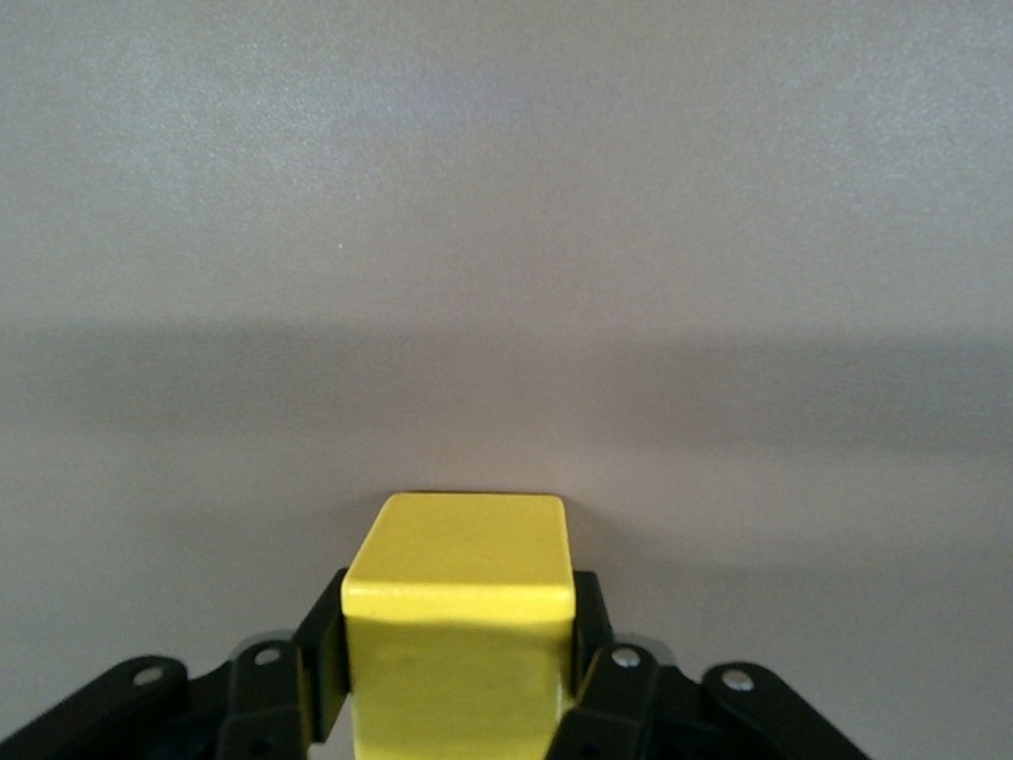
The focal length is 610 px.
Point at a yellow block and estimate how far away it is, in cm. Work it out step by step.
Location: (458, 632)
Edges: (345, 626), (572, 626)
Size in the image = 572 - 345 = 227 px
True size: about 4.8 cm
Depth = focal length * true size / size in the image = 610 * 4.8 / 227 = 12.9 cm
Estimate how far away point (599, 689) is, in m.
0.106
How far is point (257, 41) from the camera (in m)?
0.155
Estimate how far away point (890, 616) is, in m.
0.174
